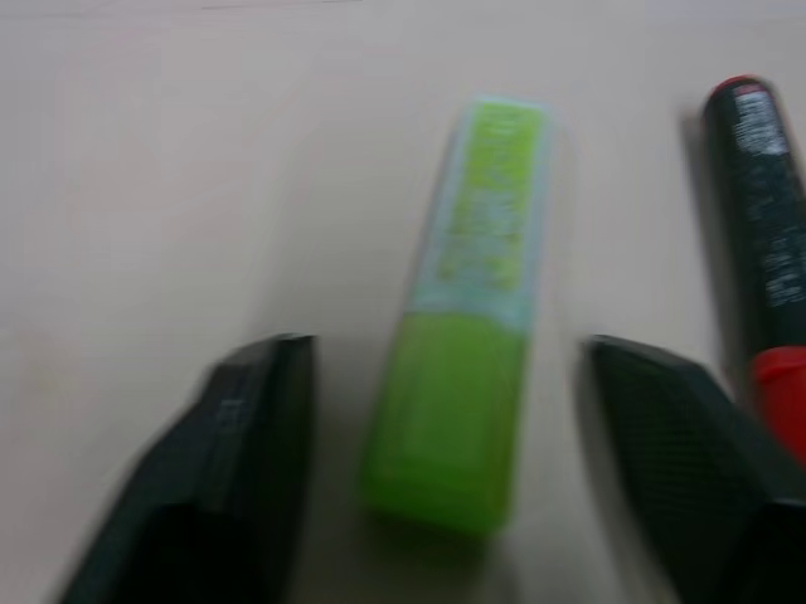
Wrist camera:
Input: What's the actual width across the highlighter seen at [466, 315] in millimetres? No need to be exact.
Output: 23
